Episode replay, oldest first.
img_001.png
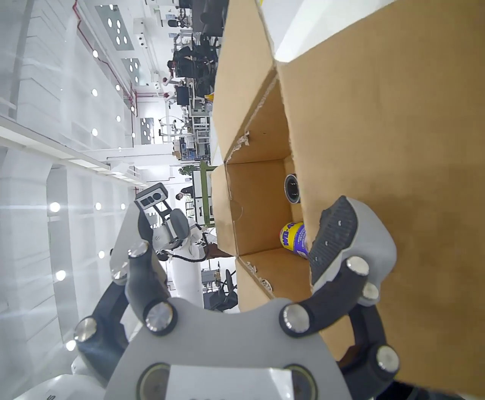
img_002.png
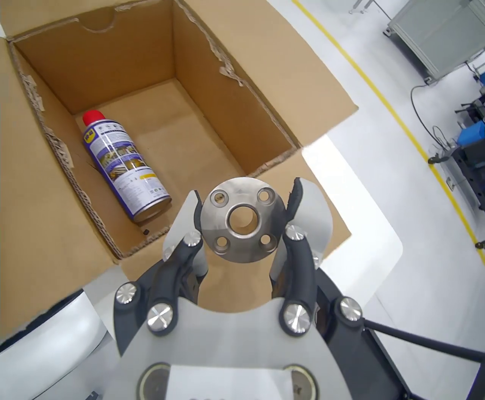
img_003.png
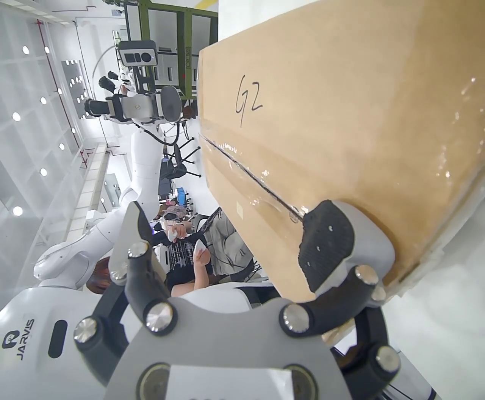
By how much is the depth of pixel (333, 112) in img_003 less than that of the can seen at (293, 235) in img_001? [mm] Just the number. 254
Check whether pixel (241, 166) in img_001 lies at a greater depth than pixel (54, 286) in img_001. nope
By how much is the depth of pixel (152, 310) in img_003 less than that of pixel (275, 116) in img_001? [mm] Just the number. 167
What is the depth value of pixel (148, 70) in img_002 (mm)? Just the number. 334
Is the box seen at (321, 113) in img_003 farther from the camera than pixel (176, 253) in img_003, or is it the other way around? pixel (176, 253) in img_003
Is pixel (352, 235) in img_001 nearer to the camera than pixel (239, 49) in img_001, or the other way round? pixel (352, 235) in img_001
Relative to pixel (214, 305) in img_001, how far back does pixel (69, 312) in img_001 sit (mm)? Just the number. 717
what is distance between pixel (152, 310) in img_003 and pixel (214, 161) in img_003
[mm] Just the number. 233
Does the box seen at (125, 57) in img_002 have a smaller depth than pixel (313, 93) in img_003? nope
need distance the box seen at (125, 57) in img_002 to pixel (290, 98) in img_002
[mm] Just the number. 281
